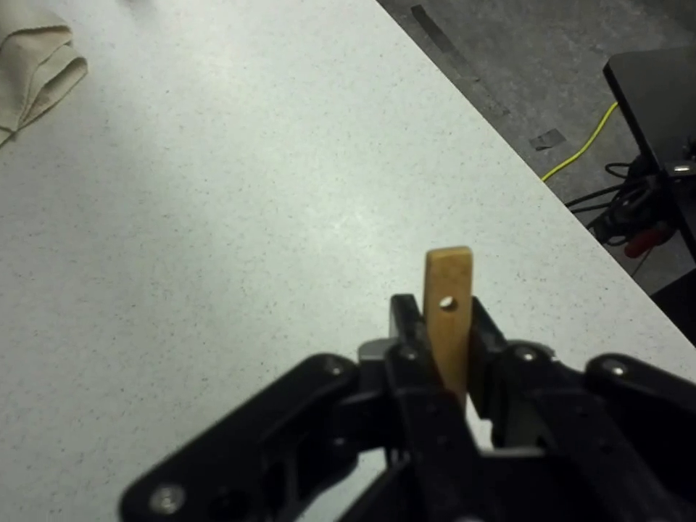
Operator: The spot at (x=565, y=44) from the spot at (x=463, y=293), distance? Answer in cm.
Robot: 186.9 cm
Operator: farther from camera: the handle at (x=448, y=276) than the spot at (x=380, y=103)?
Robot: Nope
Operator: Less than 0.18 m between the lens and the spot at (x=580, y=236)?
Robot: Nope
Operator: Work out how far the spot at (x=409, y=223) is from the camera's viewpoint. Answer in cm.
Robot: 41.2 cm
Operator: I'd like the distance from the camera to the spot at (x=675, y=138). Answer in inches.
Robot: 24.0 in
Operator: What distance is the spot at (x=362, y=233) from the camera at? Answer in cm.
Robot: 40.6 cm
